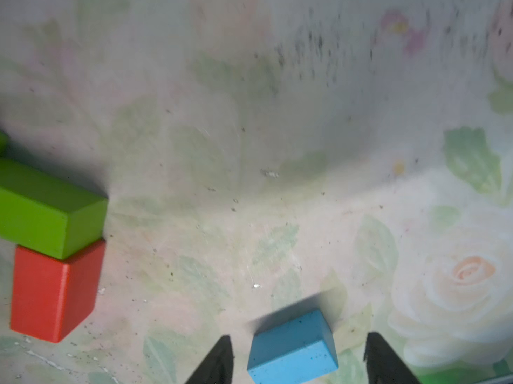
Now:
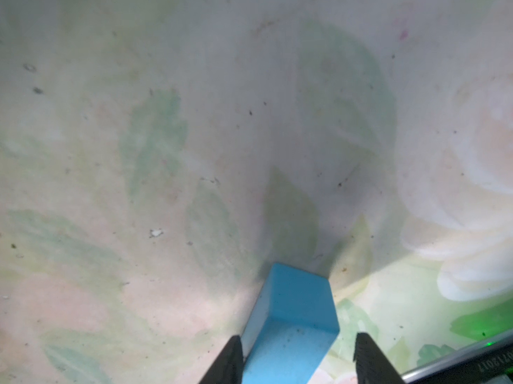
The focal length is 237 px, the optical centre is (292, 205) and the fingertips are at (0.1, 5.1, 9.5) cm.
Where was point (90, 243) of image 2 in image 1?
[216, 283]
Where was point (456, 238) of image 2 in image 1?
[417, 327]
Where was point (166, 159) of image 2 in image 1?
[279, 252]
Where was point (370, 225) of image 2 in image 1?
[373, 309]
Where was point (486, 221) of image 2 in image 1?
[435, 322]
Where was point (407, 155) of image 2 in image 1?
[399, 279]
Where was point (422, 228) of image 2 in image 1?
[400, 317]
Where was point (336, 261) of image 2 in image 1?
[349, 324]
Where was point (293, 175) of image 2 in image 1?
[340, 274]
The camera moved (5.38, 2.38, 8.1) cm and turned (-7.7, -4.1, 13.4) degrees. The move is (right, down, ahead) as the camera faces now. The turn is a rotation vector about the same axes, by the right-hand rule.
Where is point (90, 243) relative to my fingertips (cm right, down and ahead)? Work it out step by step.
In image 1: (216, 283)
Lens distortion: small
With the camera's turn undone = (216, 283) rotated by (7.7, 4.1, -13.4) degrees = (252, 261)
Parallax in x = 252 - 90 = 162 px
Pixels from centre = 252 - 292 = -40 px
Depth = (focal length * move right - pixels from centre * move ahead) / parallax = (237 * 5.38 - (-40) * 8.1) / 162 = (1275.06 - (-324)) / 162 = 1599.06 / 162 = 9.9 cm
Right of the camera = (x - centre x) * depth / focal length = (90 - 292) * 9.9 / 237 = -8.4 cm
Down from the camera = (y - centre y) * depth / focal length = (243 - 205) * 9.9 / 237 = 1.6 cm
From the fingertips = (right, down, depth) - fingertips = (-8.4, 1.6, 9.9) - (0.1, 5.1, 9.5) = (-8.5, -3.5, 0.4) cm
Between the fingers? no
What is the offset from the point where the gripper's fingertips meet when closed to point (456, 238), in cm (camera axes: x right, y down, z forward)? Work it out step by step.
In image 1: (417, 327)
Lens distortion: small, but non-square pixels can throw off triangulation
Depth by eye: about 10.5 cm
Right of the camera: about 7.3 cm
Down from the camera: about 1.3 cm
From the fingertips = (right, down, depth) - fingertips = (7.3, 1.3, 10.5) - (0.1, 5.1, 9.5) = (7.2, -3.8, 1.0) cm
Between the fingers? no
